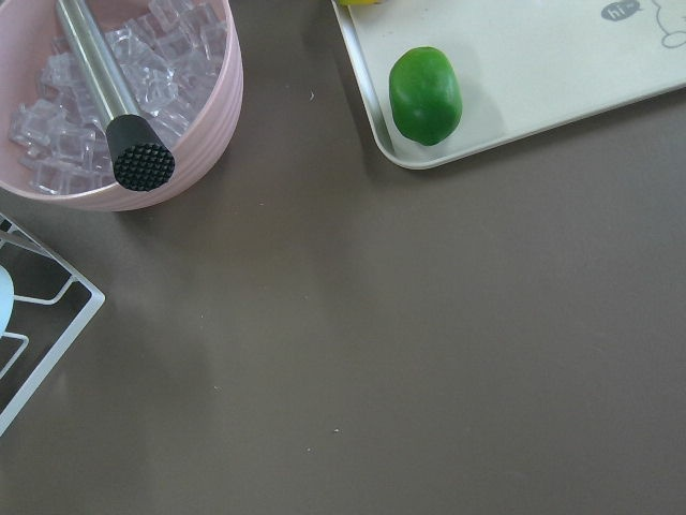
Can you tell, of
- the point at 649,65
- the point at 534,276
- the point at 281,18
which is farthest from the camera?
the point at 281,18

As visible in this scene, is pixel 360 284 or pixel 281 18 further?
pixel 281 18

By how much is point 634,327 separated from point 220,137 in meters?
0.29

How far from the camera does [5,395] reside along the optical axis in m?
0.37

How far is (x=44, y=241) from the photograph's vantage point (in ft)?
1.34

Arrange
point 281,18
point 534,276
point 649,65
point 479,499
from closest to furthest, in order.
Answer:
point 479,499
point 534,276
point 649,65
point 281,18

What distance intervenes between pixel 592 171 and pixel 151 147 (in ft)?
0.93

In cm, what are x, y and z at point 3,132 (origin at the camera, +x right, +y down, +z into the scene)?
(-24.2, -9.1, 35.4)

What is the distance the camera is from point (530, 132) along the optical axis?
35.2 centimetres

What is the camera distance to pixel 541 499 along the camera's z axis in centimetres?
29.6

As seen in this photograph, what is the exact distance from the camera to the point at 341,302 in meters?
0.35

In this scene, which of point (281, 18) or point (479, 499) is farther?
point (281, 18)

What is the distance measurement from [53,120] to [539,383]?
38.0 cm

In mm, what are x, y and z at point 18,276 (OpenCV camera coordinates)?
(-259, 13, 396)

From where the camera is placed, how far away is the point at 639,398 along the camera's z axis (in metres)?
0.30

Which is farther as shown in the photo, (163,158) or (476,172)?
(476,172)

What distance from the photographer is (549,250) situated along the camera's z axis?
13.18 inches

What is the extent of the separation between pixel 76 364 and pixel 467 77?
14.41 inches

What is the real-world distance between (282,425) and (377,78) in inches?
10.58

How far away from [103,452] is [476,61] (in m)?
0.40

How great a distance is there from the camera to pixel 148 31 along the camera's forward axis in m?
0.37

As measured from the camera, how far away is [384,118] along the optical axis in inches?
15.02

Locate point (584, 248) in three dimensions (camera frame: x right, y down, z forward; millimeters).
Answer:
(160, -8, 331)
